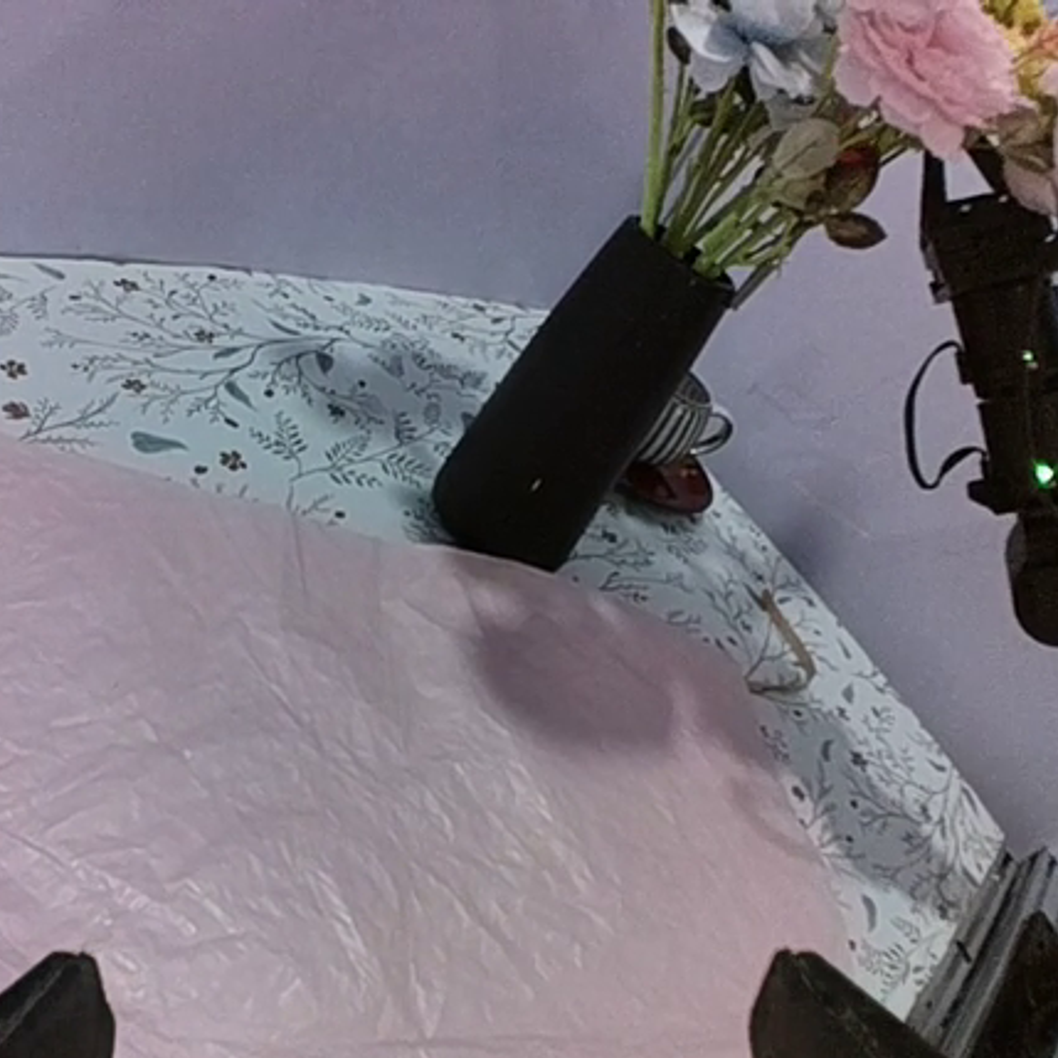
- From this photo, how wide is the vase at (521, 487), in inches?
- around 3 in
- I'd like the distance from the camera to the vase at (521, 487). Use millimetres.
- around 469 mm
